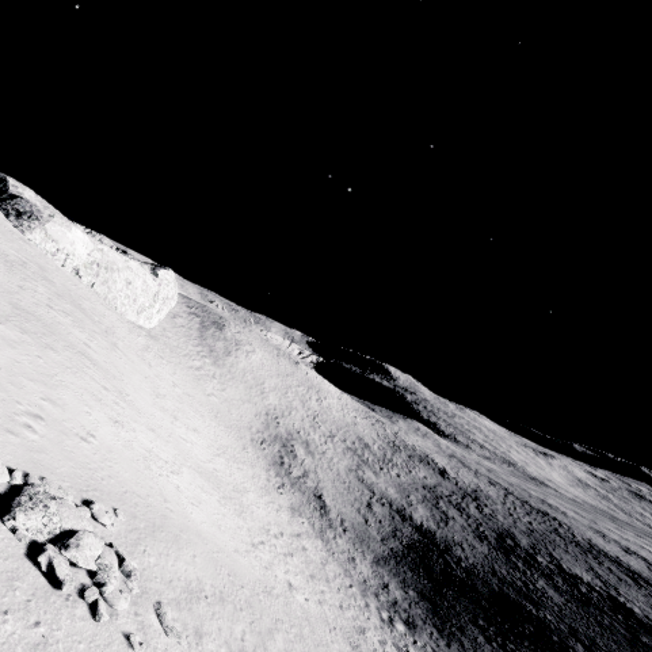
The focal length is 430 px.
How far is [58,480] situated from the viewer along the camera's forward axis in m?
12.8

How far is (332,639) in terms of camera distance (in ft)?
75.7

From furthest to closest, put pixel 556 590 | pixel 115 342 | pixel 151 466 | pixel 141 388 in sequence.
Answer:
1. pixel 556 590
2. pixel 115 342
3. pixel 141 388
4. pixel 151 466

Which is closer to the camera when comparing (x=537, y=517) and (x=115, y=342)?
(x=115, y=342)

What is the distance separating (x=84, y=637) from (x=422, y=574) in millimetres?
42928

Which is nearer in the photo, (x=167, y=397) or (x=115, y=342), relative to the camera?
(x=115, y=342)

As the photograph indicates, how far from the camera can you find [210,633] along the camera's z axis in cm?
1306

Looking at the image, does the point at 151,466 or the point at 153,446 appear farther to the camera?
the point at 153,446

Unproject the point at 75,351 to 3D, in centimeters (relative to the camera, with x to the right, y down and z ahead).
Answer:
(-1435, 152, 2335)

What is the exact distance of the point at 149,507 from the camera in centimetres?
1706

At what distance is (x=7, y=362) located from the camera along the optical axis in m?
15.8

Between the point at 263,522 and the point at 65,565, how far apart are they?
82.2ft

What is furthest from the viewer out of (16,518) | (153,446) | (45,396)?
(153,446)

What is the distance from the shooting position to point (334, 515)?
47543mm

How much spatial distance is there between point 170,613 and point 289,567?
60.1 feet

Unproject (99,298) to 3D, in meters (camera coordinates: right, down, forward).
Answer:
(-24.05, -2.75, 43.89)

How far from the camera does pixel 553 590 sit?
50.6 m

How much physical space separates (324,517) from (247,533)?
68.8 feet

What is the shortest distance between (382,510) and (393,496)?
5.75 metres

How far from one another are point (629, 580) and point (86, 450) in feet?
252

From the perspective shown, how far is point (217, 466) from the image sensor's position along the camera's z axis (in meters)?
34.6

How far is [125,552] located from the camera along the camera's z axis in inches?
504

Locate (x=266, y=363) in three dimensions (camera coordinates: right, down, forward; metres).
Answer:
(-10.91, 7.01, 76.12)
